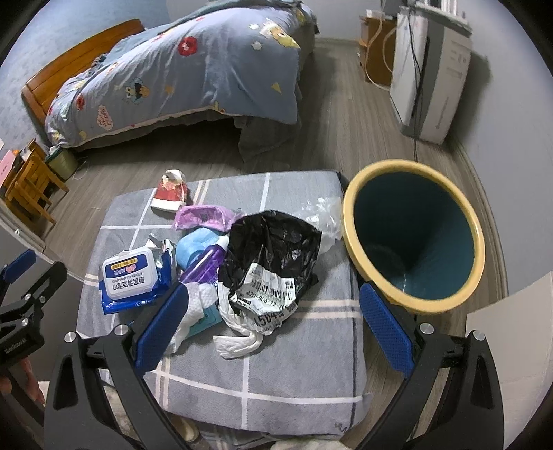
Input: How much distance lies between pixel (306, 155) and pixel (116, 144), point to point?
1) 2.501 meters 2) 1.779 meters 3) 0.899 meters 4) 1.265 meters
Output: 4)
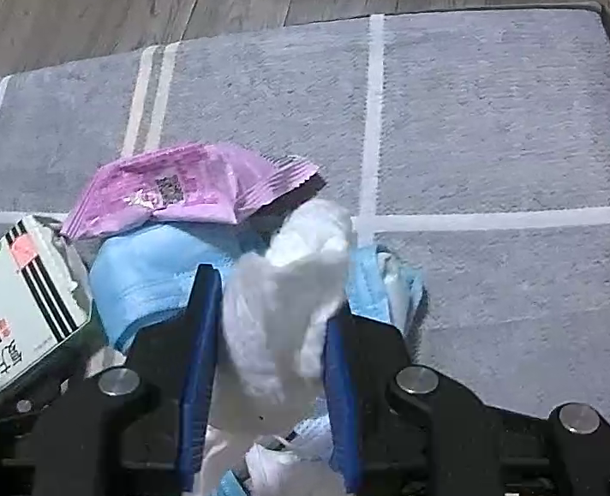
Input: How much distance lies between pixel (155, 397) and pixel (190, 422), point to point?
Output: 0.008 meters
